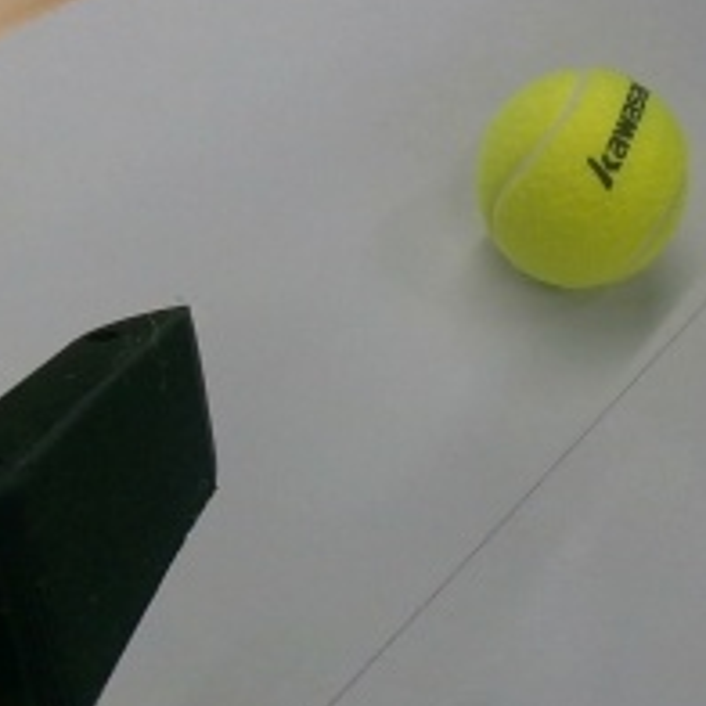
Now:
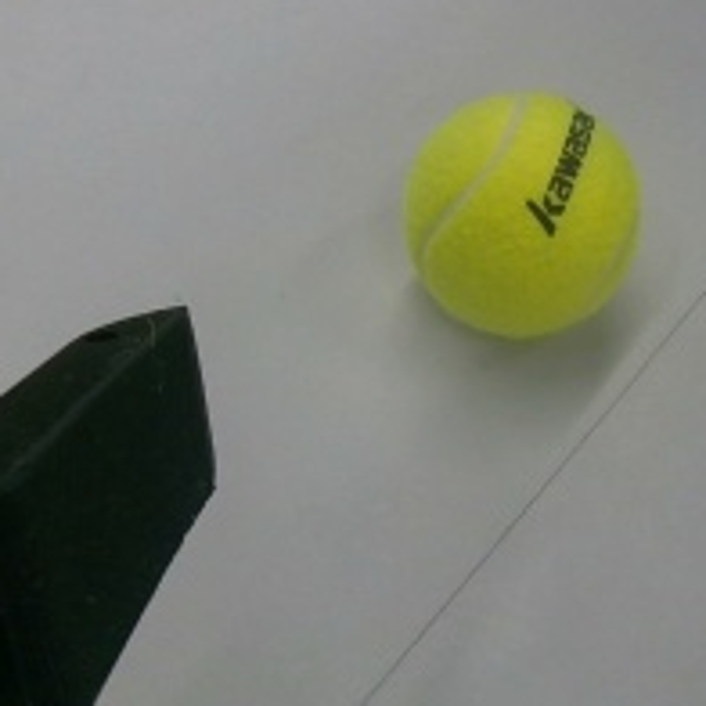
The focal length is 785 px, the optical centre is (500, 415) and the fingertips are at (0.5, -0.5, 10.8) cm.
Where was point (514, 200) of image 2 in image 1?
[577, 157]
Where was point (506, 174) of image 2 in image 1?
[569, 135]
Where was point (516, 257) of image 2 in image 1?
[577, 208]
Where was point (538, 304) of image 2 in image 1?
[595, 254]
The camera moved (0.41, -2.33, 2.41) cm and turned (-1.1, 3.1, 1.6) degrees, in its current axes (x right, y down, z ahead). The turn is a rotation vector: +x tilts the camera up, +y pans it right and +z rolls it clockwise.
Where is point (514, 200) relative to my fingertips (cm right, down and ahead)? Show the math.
Same point in image 1: (577, 157)
Lens distortion: small
Corrected for the turn = (577, 157) rotated by (1.1, -3.1, -1.6) degrees = (527, 140)
Parallax in y = 140 − 200 = -60 px
Pixels from centre = 140 − 415 = -275 px
Depth = (focal length × move down − pixels from centre × move ahead) ÷ parallax = (785 × (-2.33) − (-275) × 2.41) ÷ (-60) = (-1829.05 − (-662.75)) ÷ (-60) = -1166.3 ÷ (-60) = 19.4 cm
Right of the camera = (x − centre x) × depth ÷ focal length = (514 − 500) × 19.4 ÷ 785 = 0.3 cm
Down from the camera = (y − centre y) × depth ÷ focal length = (200 − 415) × 19.4 ÷ 785 = -5.3 cm
From the fingertips = (right, down, depth) − fingertips = (0.3, -5.3, 19.4) − (0.5, -0.5, 10.8) = (-0.2, -4.8, 8.6) cm
Between the fingers? no
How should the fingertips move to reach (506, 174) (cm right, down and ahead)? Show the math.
Same point in image 1: (569, 135)
Lens distortion: small
Corrected for the turn = (569, 135) rotated by (1.1, -3.1, -1.6) degrees = (519, 118)
Parallax in y = 118 − 174 = -56 px
Pixels from centre = 118 − 415 = -297 px
Depth = (focal length × move down − pixels from centre × move ahead) ÷ parallax = (785 × (-2.33) − (-297) × 2.41) ÷ (-56) = (-1829.05 − (-715.77)) ÷ (-56) = -1113.28 ÷ (-56) = 19.9 cm
Right of the camera = (x − centre x) × depth ÷ focal length = (506 − 500) × 19.9 ÷ 785 = 0.2 cm
Down from the camera = (y − centre y) × depth ÷ focal length = (174 − 415) × 19.9 ÷ 785 = -6.1 cm
From the fingertips = (right, down, depth) − fingertips = (0.2, -6.1, 19.9) − (0.5, -0.5, 10.8) = (-0.3, -5.6, 9.1) cm
Between the fingers? no
